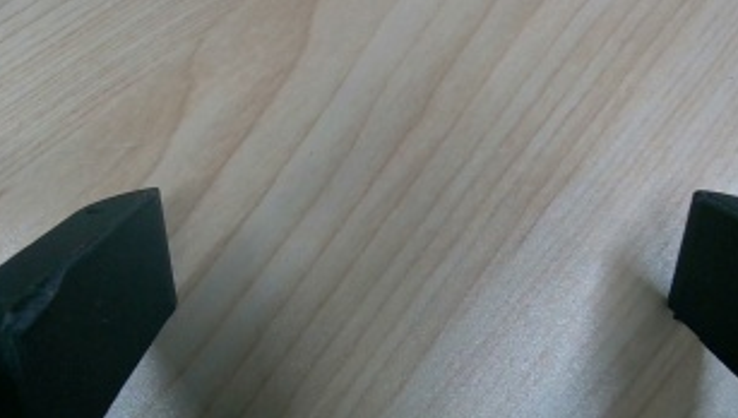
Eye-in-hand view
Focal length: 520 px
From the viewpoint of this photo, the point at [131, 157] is 15 cm away.
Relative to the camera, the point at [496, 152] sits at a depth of 14 cm.
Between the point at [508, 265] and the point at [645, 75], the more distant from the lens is the point at [645, 75].
